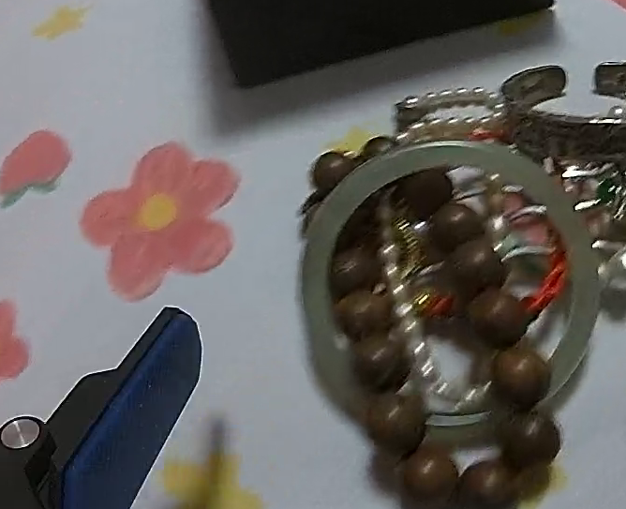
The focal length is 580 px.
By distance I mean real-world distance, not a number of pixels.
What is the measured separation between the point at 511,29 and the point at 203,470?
18.0 centimetres

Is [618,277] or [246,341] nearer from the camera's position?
[618,277]

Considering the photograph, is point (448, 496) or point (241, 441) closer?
point (448, 496)

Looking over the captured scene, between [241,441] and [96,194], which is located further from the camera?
[96,194]

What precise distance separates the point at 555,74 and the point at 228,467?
0.507ft

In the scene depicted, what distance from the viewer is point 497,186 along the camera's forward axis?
0.140 meters

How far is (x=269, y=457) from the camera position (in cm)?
13.5

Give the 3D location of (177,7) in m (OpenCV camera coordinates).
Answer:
(-0.065, -0.108, 0.240)

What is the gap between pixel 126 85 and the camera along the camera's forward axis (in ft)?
0.710

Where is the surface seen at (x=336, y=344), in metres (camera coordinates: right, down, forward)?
(0.005, 0.021, 0.136)

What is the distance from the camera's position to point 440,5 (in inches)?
7.21

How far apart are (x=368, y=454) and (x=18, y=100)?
0.205 meters

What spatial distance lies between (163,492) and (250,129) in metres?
0.117

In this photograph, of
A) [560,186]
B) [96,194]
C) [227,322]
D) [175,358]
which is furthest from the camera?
[96,194]

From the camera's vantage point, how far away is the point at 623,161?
13.0cm

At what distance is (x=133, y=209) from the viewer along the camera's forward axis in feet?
0.600

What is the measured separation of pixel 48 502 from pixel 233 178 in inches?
5.00

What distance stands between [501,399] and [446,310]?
0.089 feet

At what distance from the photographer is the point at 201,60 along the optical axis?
0.216 metres

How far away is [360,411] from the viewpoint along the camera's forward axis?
13.7 centimetres

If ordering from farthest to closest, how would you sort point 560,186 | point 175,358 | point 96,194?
1. point 96,194
2. point 560,186
3. point 175,358

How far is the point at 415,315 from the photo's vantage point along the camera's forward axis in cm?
13.2

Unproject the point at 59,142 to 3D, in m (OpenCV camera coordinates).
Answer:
(-0.100, -0.039, 0.207)
